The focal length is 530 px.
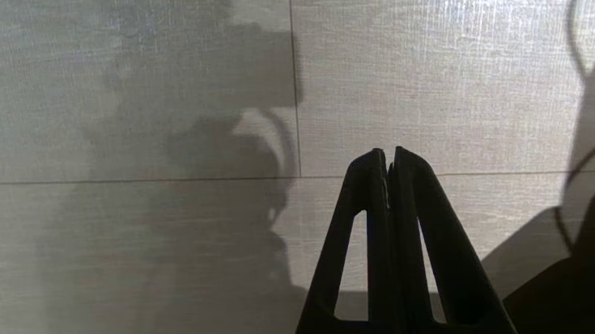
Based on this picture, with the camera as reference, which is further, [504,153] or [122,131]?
[122,131]

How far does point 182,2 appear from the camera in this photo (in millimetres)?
429

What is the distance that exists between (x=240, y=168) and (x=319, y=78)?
0.347 feet

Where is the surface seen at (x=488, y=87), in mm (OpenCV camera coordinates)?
(158, -66, 425)

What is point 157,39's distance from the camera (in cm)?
44.1

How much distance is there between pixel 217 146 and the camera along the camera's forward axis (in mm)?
465

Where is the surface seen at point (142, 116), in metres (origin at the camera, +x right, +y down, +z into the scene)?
(-0.129, -0.043, 0.463)

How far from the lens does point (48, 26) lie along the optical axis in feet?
1.469

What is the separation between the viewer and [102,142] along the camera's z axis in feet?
1.561

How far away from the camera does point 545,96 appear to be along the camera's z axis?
1.385ft

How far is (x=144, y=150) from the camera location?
1.554ft

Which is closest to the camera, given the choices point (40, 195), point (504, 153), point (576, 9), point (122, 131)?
point (576, 9)

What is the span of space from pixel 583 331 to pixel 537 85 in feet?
0.815

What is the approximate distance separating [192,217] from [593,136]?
0.358 meters

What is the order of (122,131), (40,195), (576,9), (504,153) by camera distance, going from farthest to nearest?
(40,195)
(122,131)
(504,153)
(576,9)

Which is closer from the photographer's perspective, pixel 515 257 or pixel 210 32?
pixel 210 32

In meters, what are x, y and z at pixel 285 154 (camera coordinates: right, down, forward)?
(-0.009, -0.011, 0.461)

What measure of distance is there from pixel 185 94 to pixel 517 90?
27.4 cm

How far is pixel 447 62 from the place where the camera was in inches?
16.61

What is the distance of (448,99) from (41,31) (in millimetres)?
336

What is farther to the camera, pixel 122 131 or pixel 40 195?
pixel 40 195

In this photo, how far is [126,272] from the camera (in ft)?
1.703

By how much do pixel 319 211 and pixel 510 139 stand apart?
17.7 cm
